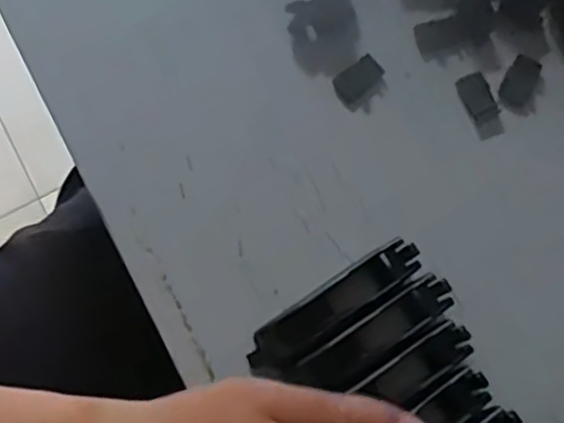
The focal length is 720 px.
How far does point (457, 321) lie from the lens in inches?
10.96

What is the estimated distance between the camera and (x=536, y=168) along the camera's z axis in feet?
1.007

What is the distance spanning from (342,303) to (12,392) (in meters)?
0.134

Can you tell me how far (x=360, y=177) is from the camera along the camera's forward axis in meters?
0.297

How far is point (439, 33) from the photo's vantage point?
0.314m

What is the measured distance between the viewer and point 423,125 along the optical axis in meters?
0.304

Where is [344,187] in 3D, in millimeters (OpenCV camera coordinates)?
(26, -10, 296)

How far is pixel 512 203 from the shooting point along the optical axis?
304mm

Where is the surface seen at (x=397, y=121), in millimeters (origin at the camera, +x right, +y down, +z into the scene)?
(49, -38, 304)

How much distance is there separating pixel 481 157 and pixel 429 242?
4.5 cm

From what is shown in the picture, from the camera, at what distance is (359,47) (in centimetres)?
31.0

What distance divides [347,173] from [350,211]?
16 mm

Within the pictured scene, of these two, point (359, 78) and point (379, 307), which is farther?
point (359, 78)

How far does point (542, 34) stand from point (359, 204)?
110 millimetres

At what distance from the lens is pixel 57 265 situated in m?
0.440

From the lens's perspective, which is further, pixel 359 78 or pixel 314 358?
pixel 359 78

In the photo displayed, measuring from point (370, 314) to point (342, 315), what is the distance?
0.011 meters

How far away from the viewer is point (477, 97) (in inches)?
12.21

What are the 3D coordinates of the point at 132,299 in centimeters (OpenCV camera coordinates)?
(-9.7, 5.7, 46.2)

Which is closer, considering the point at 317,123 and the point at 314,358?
the point at 314,358

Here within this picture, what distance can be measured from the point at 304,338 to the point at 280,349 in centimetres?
1.0
